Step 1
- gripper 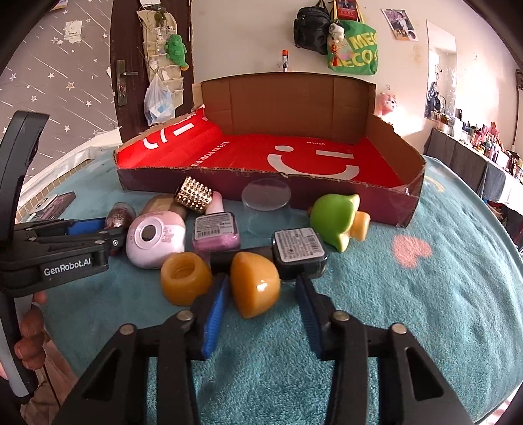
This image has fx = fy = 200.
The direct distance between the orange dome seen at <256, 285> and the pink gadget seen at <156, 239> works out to 8.4 cm.
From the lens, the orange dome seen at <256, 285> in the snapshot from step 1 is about 9.3 cm away.
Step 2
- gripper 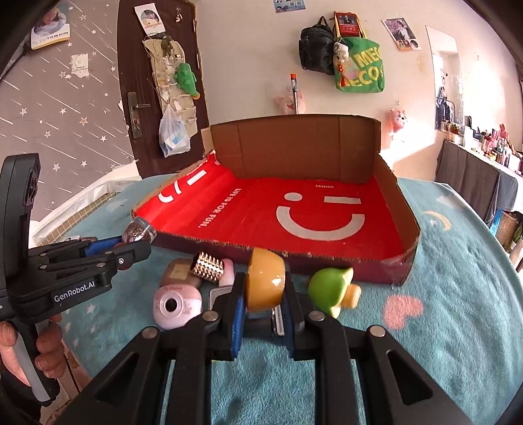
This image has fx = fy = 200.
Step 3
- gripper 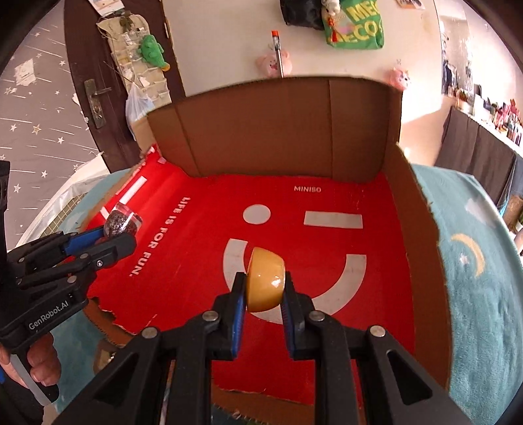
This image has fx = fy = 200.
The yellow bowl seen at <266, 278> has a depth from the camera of 9.6 cm.
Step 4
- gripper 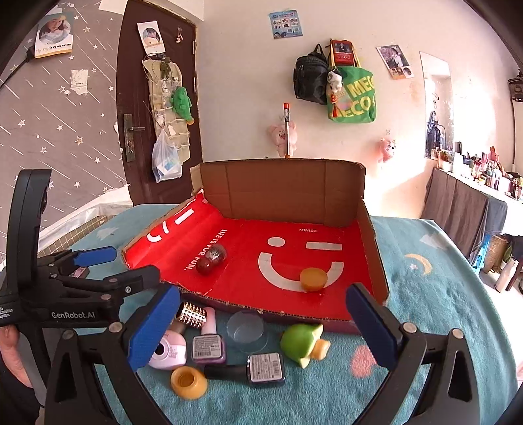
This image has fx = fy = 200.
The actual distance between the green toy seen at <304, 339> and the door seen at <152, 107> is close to 126.5 cm.
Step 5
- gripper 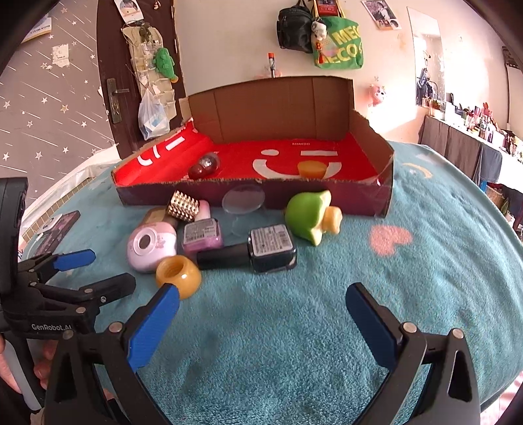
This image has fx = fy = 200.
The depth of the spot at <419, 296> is 10.4 cm.
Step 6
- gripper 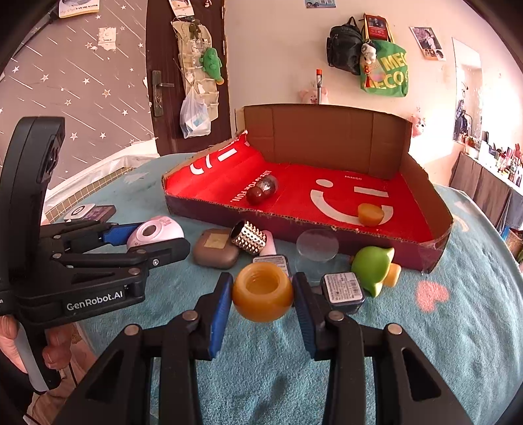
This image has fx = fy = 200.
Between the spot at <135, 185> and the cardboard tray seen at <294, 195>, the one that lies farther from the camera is the spot at <135, 185>.
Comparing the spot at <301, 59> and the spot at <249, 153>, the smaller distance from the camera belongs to the spot at <249, 153>.
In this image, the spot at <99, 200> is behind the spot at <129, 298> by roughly 29.1 cm.
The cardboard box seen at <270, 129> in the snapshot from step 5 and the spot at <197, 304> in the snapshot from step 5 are 37.6 cm apart.
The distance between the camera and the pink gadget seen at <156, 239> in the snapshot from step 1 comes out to 13.1 cm.
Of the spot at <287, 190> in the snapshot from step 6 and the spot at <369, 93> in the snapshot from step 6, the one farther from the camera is the spot at <369, 93> in the snapshot from step 6.
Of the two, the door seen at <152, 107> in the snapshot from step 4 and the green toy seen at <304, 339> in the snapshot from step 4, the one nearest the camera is the green toy.
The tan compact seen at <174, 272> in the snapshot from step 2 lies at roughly 20.5 cm from the camera.
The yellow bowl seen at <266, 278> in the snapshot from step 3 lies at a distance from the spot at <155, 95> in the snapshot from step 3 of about 123.6 cm.
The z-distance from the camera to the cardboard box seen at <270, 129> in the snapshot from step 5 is 40.8 cm.
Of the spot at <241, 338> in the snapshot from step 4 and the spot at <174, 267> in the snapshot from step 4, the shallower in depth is the spot at <241, 338> in the snapshot from step 4.
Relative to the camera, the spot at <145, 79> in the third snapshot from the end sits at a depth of 82.4 cm.
